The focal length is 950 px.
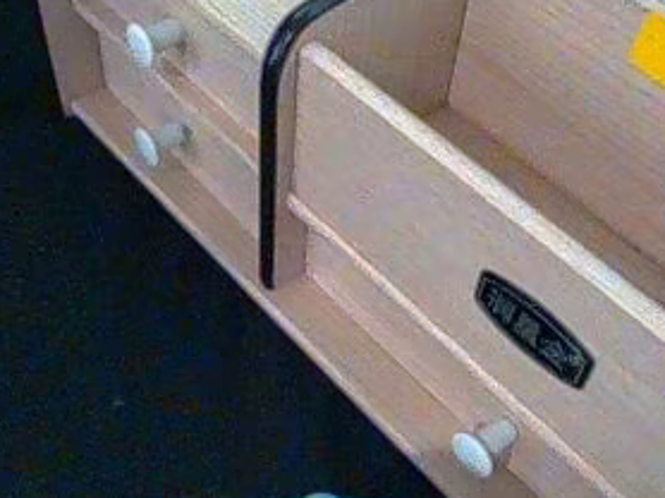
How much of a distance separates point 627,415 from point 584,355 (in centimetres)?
1.4

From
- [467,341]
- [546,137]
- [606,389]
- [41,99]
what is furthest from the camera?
[41,99]

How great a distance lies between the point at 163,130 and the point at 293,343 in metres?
0.076

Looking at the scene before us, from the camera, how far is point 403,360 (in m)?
0.256

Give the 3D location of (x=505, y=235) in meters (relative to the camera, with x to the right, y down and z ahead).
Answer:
(0.034, -0.002, 0.189)

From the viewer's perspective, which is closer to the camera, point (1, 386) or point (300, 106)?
point (300, 106)

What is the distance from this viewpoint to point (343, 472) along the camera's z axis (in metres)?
0.245

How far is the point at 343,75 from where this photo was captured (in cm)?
21.1

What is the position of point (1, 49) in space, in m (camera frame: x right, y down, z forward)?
(-0.124, -0.075, 0.350)

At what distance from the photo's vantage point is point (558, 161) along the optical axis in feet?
0.818

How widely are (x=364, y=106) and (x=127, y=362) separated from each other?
0.346ft

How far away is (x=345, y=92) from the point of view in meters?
0.211

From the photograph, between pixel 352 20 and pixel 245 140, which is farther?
pixel 245 140

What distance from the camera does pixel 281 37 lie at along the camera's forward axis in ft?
0.707

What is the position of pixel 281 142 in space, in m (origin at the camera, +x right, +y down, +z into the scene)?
(-0.013, -0.026, 0.234)

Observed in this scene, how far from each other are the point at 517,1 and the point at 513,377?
0.092m

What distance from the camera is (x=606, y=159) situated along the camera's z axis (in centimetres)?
23.6

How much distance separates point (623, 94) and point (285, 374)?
0.374 ft

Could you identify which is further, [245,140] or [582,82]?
[245,140]

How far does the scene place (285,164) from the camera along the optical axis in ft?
0.791

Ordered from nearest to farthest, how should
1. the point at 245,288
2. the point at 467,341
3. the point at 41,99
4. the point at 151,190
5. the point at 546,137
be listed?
the point at 467,341 → the point at 546,137 → the point at 245,288 → the point at 151,190 → the point at 41,99

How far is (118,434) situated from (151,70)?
0.106 m

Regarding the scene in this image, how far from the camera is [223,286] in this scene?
0.283 meters
